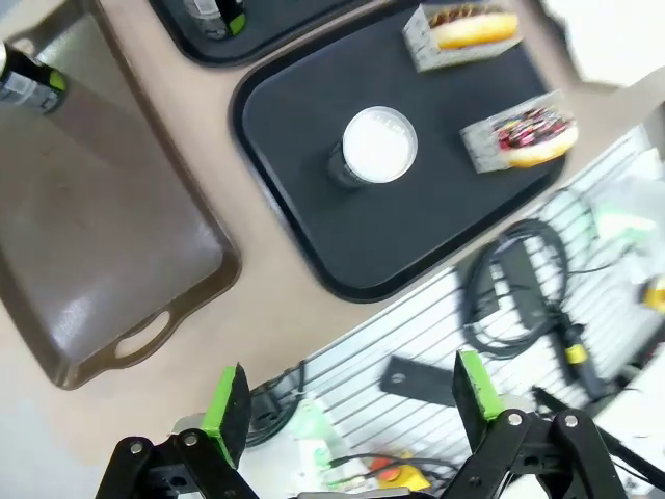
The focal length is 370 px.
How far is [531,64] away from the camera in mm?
375

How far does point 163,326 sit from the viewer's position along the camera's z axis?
0.360 metres

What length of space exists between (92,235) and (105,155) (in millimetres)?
85

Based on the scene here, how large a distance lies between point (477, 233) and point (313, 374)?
1.070ft

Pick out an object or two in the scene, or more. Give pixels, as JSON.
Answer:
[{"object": "spare can", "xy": [30, 82]}]

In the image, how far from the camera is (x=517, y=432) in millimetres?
84

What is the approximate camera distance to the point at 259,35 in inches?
12.92

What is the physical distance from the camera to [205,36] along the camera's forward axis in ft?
1.050

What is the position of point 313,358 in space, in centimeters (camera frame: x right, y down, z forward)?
(-4.1, 13.7, 56.3)

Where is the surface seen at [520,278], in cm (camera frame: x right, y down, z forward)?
(30.7, 1.6, 59.0)

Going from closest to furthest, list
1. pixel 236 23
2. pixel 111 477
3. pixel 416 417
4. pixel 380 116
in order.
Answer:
pixel 111 477, pixel 380 116, pixel 236 23, pixel 416 417

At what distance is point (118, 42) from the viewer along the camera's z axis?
11.96 inches

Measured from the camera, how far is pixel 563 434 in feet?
0.266

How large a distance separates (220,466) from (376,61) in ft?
1.260

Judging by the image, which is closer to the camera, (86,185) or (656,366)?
(86,185)

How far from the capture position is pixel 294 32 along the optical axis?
1.092 feet

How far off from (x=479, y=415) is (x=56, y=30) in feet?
1.720

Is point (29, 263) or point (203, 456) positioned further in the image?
point (29, 263)
